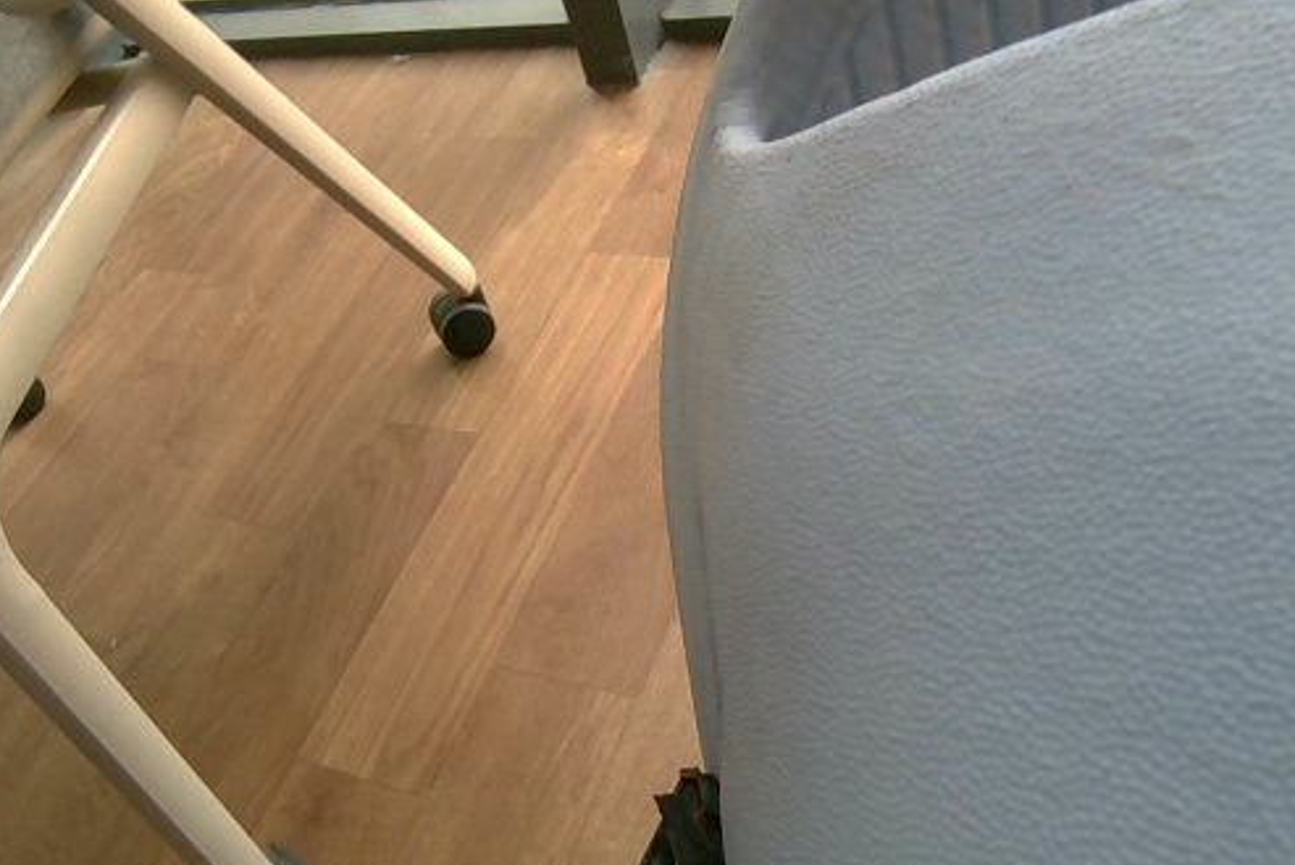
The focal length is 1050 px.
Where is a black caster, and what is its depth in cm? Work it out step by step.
Pixel: (466, 324)
Edges: (450, 296), (480, 355)
Apparent size = sqrt((480 - 450)**2 + (355 - 296)**2) = 66 px
Real size ~ 5.7 cm
Depth = focal length * real size / apparent size = 1050 * 5.7 / 66 = 90.7 cm
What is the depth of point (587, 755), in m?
0.675
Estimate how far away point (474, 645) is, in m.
0.747
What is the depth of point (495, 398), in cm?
89.4
